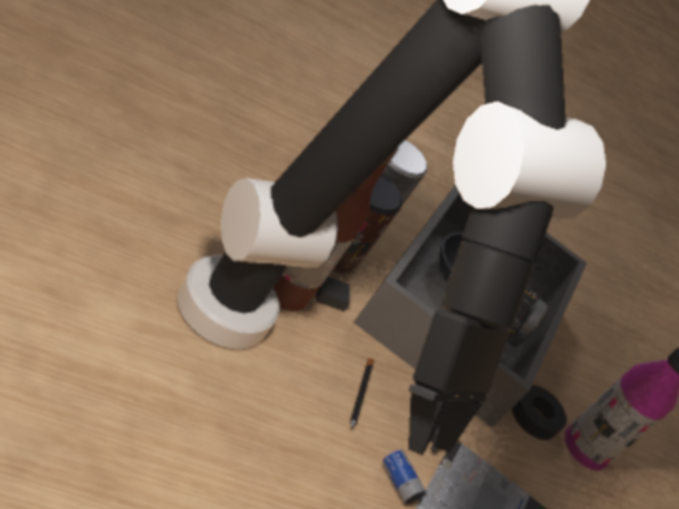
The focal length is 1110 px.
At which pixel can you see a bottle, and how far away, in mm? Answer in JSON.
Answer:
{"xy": [627, 411], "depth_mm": 1234}

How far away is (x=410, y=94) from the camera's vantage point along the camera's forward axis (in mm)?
904

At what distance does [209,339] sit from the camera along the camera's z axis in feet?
3.71

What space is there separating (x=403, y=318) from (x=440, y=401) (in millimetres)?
412

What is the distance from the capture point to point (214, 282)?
113.2 cm

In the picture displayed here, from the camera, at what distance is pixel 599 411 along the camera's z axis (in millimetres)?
1265

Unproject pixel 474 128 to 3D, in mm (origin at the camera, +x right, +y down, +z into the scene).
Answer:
(103, -96, 855)

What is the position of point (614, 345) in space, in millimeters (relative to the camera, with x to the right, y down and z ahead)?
(373, 123, 1495)

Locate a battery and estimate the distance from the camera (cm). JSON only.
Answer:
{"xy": [403, 476], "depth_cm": 110.9}

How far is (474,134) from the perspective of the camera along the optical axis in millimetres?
854

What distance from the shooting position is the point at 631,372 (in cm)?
123.9

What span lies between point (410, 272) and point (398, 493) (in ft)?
1.14

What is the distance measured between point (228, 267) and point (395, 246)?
0.35m

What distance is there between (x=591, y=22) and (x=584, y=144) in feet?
4.78

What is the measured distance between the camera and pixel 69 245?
113.6 cm

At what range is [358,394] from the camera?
3.878 ft
